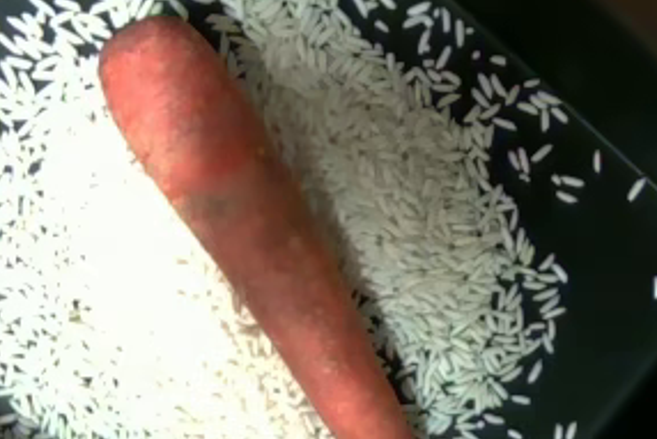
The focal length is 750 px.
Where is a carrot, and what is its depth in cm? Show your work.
Pixel: (184, 113)
Opposite edges: (234, 286), (318, 230)
Span in pixels = √((318 − 234)² + (286 − 230)²) = 101 px
Actual span ≈ 2.3 cm
Distance from the camera = focal length × actual span ÷ span in pixels = 750 × 2.3 ÷ 101 = 17.1 cm
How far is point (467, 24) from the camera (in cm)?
19.3
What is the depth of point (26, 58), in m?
0.175
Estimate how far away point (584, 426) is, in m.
0.220
